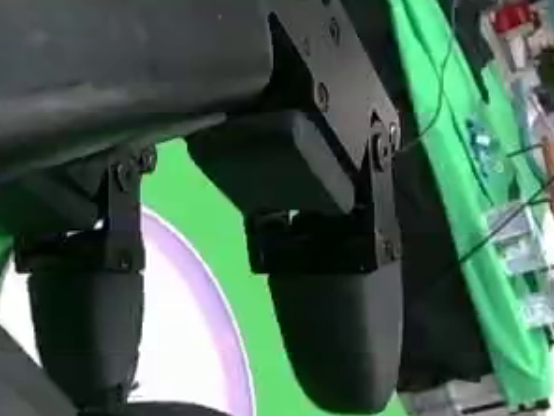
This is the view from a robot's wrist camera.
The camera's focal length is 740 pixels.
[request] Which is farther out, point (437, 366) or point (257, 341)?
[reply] It's point (437, 366).
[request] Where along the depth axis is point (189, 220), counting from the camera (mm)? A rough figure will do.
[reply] Roughly 499 millimetres from the viewpoint.
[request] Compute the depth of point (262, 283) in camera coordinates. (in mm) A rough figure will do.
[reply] Roughly 557 millimetres from the viewpoint.
